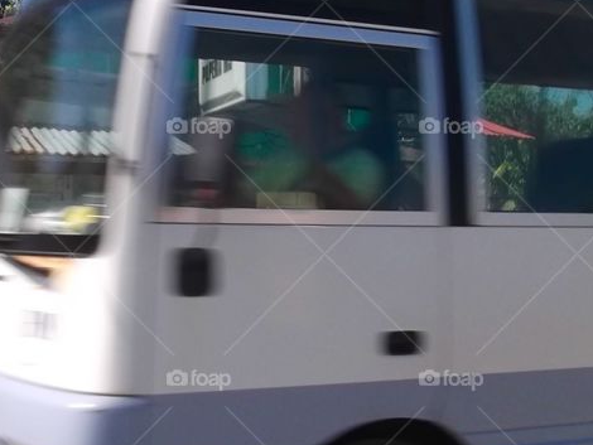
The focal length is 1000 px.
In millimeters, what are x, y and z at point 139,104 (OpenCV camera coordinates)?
(-557, -422, 3518)

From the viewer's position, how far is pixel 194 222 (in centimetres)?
356

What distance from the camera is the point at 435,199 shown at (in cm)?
409

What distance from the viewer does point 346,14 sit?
3982 millimetres

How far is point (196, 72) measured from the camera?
3631 millimetres

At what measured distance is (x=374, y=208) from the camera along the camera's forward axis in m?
3.96

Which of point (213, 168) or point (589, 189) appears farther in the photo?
point (589, 189)

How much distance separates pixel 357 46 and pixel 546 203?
3.59 ft

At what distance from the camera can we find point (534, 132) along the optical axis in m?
4.41

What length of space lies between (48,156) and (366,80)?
1.31m

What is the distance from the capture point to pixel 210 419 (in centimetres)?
358

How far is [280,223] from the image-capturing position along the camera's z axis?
3734 mm

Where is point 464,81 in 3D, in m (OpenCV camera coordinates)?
(0.69, -0.58, 4.24)

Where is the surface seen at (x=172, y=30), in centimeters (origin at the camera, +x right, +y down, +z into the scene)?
(-45, -69, 357)

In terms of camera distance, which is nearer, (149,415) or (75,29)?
(149,415)

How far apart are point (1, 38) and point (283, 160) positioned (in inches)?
74.4

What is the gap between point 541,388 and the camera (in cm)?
434

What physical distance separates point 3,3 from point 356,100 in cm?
2267

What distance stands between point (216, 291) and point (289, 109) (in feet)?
2.50

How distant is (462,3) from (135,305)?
6.30 feet

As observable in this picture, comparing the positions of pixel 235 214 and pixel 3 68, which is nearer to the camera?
pixel 235 214
